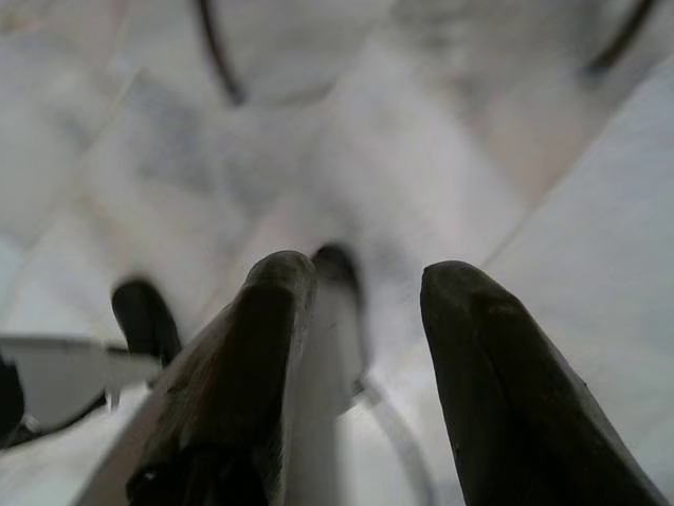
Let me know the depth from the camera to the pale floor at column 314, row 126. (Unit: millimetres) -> 551
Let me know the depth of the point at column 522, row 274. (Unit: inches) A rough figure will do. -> 23
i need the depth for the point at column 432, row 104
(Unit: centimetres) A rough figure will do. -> 53
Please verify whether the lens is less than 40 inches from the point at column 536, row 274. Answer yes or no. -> yes
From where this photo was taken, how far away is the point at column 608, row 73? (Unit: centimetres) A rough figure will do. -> 50
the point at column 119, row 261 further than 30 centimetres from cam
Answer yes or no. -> yes
